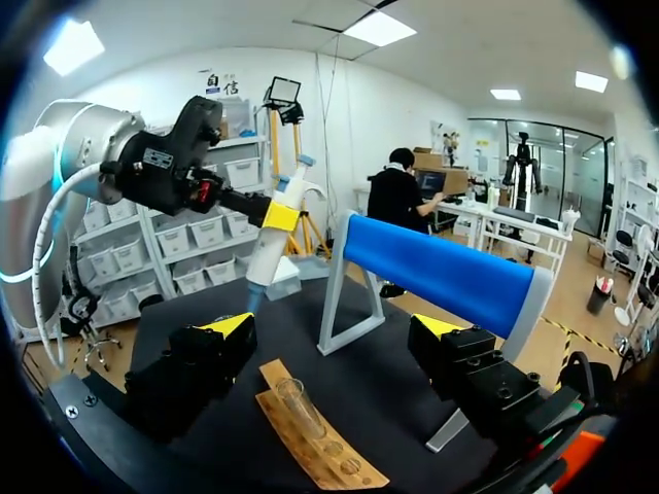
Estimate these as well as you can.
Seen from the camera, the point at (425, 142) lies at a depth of 3.5 m.
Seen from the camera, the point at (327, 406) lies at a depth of 0.3 m.
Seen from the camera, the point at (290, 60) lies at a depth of 1.9 m.
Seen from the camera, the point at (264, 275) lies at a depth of 0.2 m.
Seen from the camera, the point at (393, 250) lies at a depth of 0.3 m.
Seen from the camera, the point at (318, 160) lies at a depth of 2.5 m.
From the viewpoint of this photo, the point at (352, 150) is 2.7 m away.
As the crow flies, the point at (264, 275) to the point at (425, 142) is 4.2 m.
